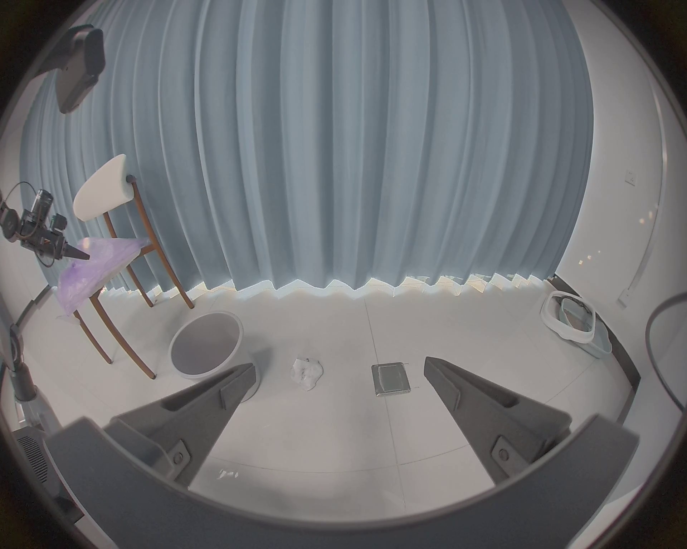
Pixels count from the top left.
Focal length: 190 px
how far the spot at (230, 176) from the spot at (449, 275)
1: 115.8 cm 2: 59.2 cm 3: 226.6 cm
1
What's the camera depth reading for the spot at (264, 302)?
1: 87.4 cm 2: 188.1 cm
1
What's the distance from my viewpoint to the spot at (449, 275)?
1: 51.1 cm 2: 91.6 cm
2
